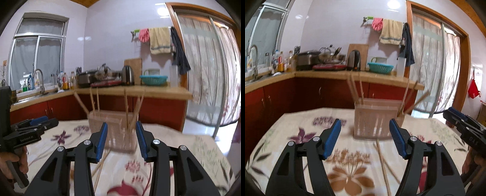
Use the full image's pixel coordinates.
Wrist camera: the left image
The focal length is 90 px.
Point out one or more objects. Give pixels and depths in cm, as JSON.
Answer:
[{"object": "box", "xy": [111, 131], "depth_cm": 30.2}]

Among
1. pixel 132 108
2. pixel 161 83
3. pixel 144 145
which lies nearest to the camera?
pixel 144 145

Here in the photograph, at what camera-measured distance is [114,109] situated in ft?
2.525

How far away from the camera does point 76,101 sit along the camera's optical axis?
1038 mm

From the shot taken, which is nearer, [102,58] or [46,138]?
[46,138]

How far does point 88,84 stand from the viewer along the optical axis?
114.1 centimetres

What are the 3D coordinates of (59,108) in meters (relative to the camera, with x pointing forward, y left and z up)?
(0.837, 0.667, -0.072)

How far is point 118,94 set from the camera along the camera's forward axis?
2.272 ft

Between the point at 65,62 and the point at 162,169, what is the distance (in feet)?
5.912

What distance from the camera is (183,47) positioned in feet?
2.433

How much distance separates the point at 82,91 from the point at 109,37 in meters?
1.009

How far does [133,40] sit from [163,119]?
1092 mm

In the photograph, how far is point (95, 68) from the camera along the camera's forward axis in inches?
59.86

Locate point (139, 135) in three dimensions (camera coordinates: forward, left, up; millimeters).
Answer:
(102, -21, -40)

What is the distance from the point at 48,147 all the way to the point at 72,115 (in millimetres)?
734

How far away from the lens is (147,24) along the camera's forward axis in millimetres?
898

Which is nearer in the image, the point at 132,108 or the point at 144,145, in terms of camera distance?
the point at 144,145

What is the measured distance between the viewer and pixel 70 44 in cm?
132.3
